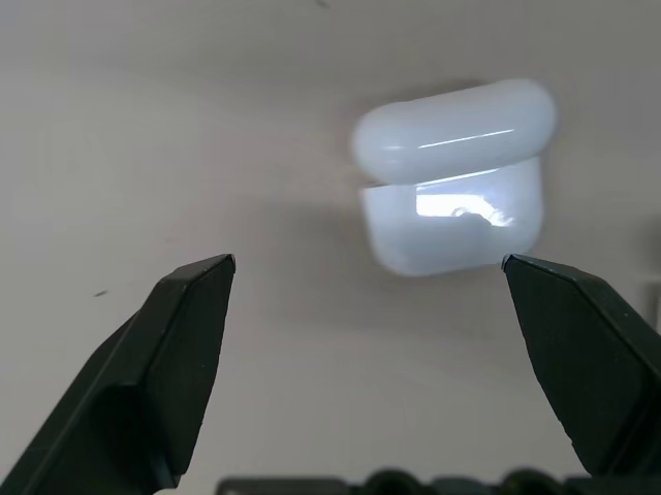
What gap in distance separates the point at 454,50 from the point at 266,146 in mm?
57

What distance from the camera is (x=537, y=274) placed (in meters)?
0.090

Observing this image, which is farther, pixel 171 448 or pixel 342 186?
pixel 342 186

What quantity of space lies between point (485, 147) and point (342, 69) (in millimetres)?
44

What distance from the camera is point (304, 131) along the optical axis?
114mm

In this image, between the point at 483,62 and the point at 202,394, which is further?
the point at 483,62

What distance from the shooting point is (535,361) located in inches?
3.46

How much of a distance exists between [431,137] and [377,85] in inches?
1.02

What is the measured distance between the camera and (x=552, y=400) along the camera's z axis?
0.081 meters

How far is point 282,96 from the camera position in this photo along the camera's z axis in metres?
0.111

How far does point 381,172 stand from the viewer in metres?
0.104

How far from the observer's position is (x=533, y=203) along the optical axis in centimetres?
10.6

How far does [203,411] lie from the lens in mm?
77

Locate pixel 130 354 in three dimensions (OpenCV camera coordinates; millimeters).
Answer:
(-30, 16, 62)

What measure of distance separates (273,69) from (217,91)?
1.6 cm

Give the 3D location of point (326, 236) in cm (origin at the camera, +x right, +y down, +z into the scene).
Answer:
(-0.1, -0.4, 11.7)

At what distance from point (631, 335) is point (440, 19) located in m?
0.089

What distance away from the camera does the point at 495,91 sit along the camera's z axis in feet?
0.320

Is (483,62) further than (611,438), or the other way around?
(483,62)

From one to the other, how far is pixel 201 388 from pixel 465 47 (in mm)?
106

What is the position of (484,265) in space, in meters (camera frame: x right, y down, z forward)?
(0.043, 0.005, 0.114)
